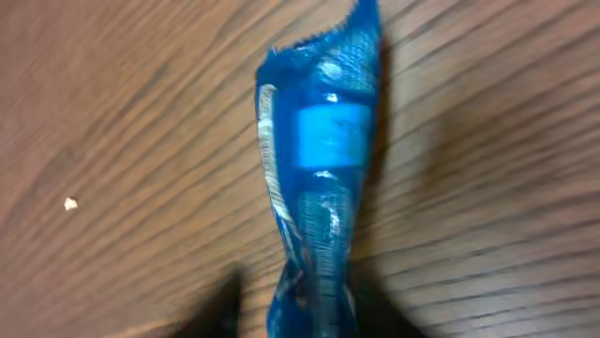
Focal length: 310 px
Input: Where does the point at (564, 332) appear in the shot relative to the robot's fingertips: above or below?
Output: below
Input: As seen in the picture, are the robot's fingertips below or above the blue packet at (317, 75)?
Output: below
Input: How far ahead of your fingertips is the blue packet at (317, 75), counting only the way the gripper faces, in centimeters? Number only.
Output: 2.4
